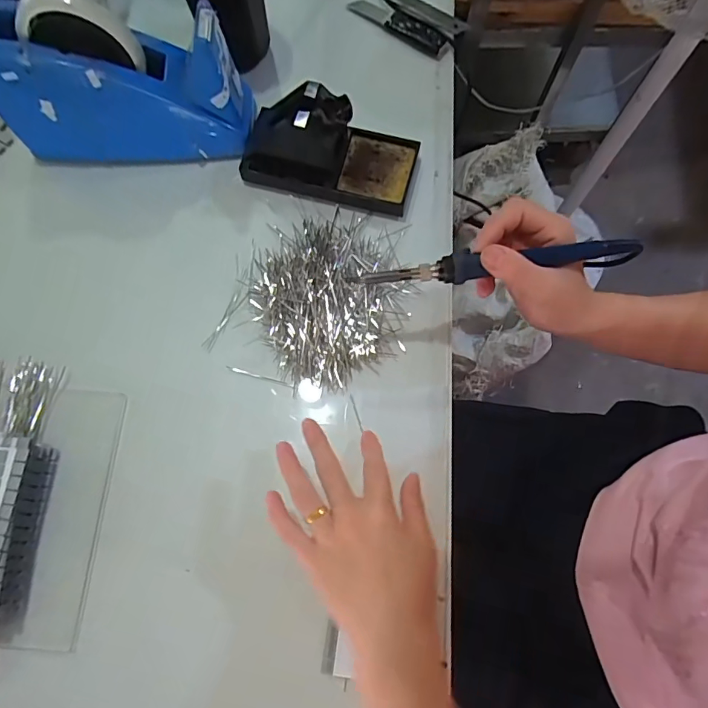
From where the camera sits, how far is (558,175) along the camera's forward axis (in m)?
1.531

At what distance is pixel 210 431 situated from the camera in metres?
0.393

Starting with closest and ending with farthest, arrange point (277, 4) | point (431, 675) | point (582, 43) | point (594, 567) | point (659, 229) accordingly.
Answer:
point (431, 675), point (594, 567), point (277, 4), point (582, 43), point (659, 229)

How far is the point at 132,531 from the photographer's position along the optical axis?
1.187 feet

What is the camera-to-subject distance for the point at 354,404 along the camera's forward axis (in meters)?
0.390

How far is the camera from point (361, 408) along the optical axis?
1.279 ft

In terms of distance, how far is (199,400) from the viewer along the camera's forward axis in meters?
0.397

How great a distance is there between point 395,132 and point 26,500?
46.2cm

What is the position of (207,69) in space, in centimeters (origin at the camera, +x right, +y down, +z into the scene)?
(-12.1, -23.3, 40.5)

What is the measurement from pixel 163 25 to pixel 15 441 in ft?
1.583

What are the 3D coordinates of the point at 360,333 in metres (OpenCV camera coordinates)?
(0.006, -0.016, 0.401)

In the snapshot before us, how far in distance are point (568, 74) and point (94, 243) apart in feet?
4.027

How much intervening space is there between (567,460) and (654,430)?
104 millimetres

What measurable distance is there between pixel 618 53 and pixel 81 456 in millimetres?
1363

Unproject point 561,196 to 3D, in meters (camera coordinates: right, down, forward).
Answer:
(0.615, -0.458, 1.367)

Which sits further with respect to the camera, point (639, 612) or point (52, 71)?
point (52, 71)

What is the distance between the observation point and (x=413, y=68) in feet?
1.679

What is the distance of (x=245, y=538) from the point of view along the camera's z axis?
0.367 m

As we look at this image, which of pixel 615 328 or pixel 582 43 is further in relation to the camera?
pixel 582 43

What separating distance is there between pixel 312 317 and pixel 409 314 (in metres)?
0.088

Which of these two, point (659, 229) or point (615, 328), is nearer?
point (615, 328)

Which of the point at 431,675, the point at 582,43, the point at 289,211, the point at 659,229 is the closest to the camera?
the point at 431,675

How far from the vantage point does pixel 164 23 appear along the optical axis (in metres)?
0.554
